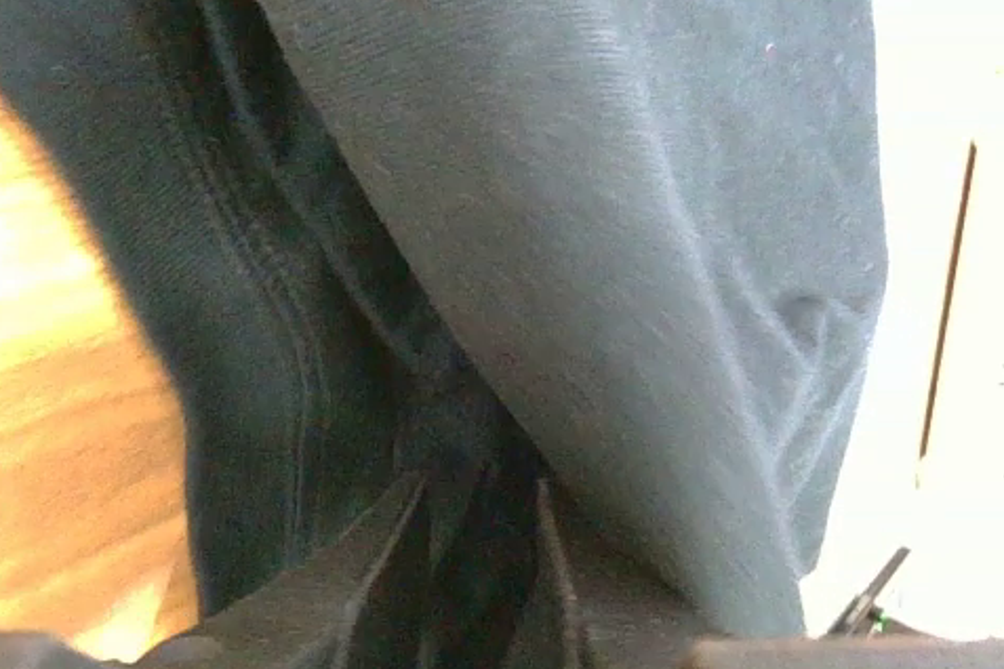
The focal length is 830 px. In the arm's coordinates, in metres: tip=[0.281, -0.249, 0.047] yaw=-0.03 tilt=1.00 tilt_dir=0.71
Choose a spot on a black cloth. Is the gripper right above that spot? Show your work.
Black cloth: pixel (634, 192)
Where the gripper would land: (383, 448)
Error right in the image ~ -0.013 m (measured parallel to the ground, though from here the point appears right of the landing spot)
Error up in the image ~ 0.053 m
Image right, in the arm's axes = (cos(yaw), sin(yaw)) = (cos(-0.03), sin(-0.03)) = (1.000, -0.030)
Image up, in the arm's axes = (-sin(yaw), cos(yaw)) = (0.030, 1.000)
Move = error right * image right + error up * image up = -0.013 * (1.000, -0.030) + 0.053 * (0.030, 1.000) = (-0.011, 0.053) m
New position = tip + move = (0.281, -0.249) + (-0.011, 0.053) = (0.270, -0.196) m
Length of the move = sqrt((-0.011)**2 + 0.053**2) = 0.054 m
Lined up (within 0.02 m)? 0.054 >= 0.02, so no
